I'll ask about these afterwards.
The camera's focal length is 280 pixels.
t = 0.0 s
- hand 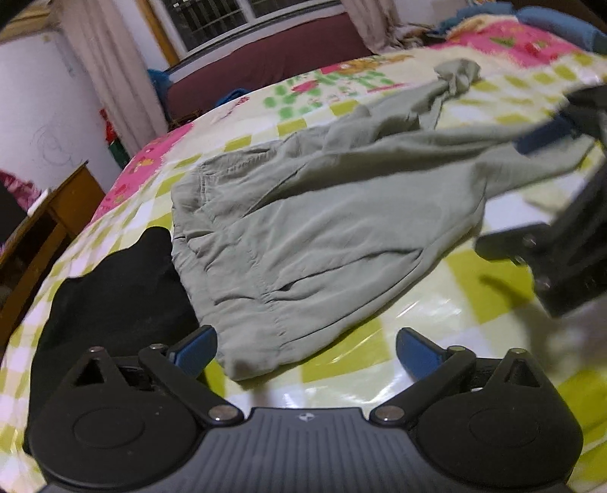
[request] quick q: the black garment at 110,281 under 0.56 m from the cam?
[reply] yep
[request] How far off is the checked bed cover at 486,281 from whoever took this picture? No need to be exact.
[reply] Roughly 0.15 m.
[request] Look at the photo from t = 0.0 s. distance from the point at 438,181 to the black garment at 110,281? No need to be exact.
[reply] Just about 0.33 m.
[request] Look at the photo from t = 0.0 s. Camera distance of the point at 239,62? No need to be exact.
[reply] 1.62 m from the camera.
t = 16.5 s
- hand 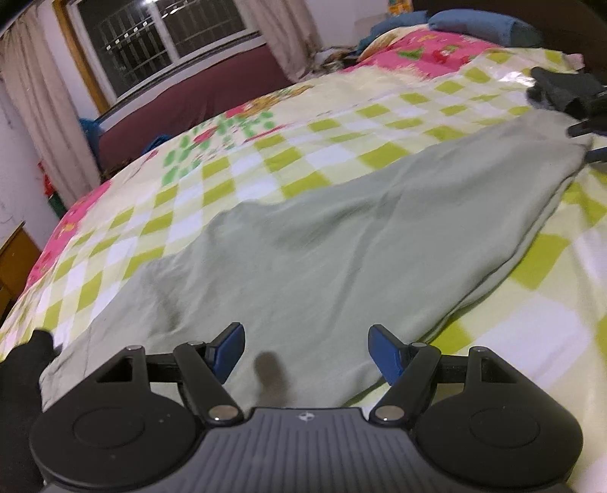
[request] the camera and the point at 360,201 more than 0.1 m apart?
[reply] yep
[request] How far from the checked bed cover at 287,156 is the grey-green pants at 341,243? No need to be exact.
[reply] Roughly 0.25 m.
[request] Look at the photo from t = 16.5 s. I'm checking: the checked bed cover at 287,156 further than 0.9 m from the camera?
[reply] nope
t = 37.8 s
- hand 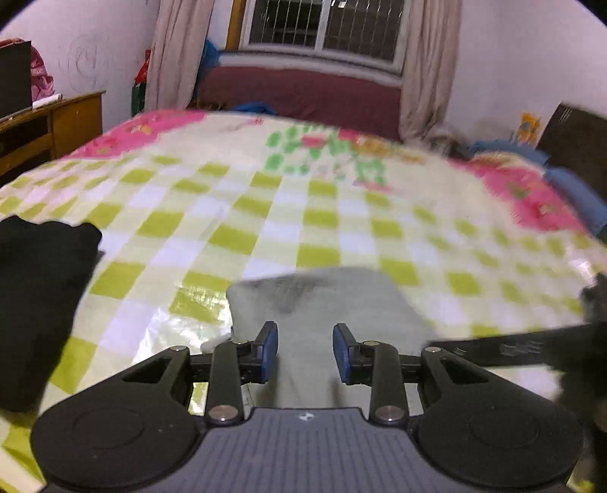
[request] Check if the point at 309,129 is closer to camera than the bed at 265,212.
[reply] nope
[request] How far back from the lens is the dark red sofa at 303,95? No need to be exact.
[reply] Roughly 1.78 m.
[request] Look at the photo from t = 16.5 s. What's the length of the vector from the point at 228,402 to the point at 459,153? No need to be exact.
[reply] About 0.33 m.
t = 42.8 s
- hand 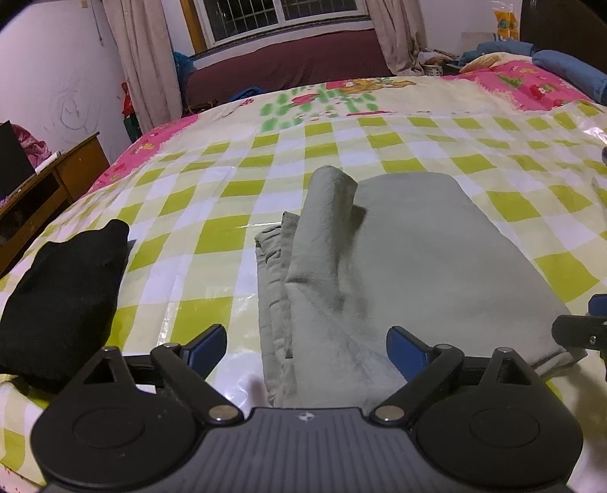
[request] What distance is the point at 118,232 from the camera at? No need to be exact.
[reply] 0.32 m, roughly.
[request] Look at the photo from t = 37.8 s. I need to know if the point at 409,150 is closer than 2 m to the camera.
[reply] yep
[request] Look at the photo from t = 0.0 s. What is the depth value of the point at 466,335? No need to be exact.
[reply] Around 0.14 m.
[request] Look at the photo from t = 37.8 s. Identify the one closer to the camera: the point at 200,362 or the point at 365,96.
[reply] The point at 200,362, I think.
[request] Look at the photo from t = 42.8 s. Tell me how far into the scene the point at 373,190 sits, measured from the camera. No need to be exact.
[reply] About 0.25 m from the camera.
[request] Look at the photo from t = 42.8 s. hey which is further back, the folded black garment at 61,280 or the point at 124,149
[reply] The point at 124,149.
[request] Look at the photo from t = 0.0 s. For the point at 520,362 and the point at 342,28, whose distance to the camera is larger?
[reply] The more distant is the point at 342,28.
